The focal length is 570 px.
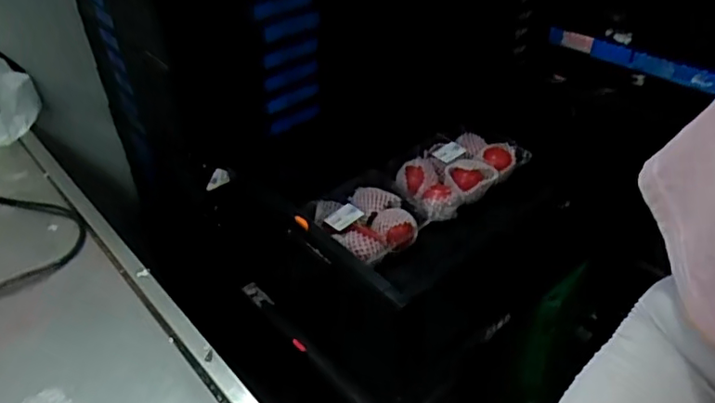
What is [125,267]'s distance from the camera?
0.69 meters

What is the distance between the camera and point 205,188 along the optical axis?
899mm

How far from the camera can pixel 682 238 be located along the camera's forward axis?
12.88 inches

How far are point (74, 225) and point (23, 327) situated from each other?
154mm

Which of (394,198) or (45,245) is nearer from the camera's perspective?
(45,245)

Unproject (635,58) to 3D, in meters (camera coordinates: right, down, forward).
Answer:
(0.609, -0.312, 1.252)

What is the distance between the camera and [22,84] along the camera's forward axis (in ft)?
3.24

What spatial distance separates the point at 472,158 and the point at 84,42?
0.77 meters

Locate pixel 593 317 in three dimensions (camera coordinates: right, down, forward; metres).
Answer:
(0.608, 0.297, 1.470)

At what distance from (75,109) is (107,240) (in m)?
0.47

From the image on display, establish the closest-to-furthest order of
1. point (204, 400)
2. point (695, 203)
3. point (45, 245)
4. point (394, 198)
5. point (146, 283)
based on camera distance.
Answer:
point (695, 203) → point (204, 400) → point (146, 283) → point (45, 245) → point (394, 198)

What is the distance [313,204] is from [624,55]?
776 mm

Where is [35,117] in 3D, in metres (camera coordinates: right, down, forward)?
(-0.571, -0.149, 1.014)

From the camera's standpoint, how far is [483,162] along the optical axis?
1128mm

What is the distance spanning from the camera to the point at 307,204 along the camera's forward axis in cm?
101.4

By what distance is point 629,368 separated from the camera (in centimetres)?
35.4

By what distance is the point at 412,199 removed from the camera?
1.07 metres

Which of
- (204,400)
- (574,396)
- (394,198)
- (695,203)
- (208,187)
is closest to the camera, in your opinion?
(695,203)

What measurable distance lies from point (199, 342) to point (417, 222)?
516 mm

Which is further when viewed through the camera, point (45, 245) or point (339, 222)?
point (339, 222)

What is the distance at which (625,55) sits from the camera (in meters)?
1.25

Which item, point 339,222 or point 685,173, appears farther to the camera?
point 339,222

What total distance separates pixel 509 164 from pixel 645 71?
0.38 m
